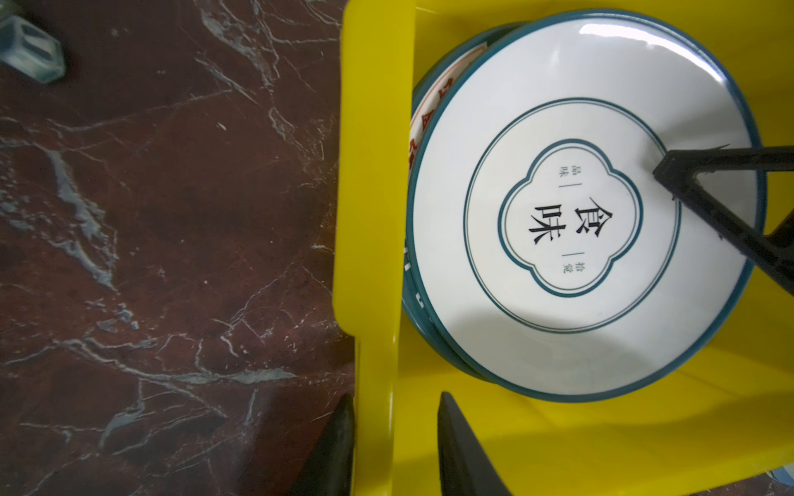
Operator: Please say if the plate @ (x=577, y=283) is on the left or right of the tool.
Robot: right
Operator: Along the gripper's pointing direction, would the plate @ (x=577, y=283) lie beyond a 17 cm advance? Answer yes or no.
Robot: no
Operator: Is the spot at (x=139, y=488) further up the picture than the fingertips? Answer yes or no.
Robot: no
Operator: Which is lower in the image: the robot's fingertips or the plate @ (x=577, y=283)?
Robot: the robot's fingertips
